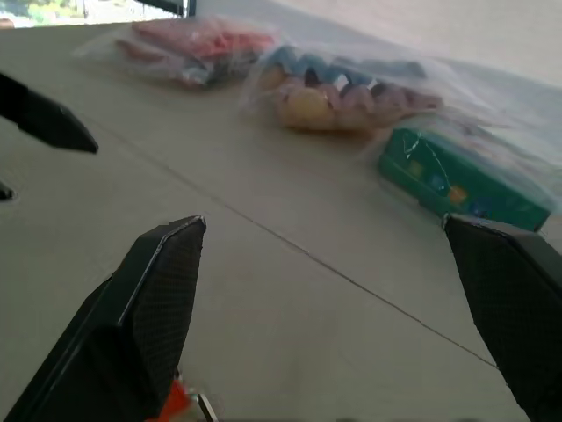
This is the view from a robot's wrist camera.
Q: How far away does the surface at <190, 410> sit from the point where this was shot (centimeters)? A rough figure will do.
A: About 19 cm
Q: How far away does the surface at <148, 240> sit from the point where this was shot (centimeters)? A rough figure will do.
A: About 7 cm
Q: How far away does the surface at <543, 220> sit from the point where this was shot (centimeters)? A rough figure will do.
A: About 33 cm
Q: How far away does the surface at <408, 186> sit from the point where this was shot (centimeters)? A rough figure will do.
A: About 40 cm
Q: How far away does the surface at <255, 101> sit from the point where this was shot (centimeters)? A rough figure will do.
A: About 46 cm
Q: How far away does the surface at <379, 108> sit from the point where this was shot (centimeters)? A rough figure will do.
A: About 44 cm
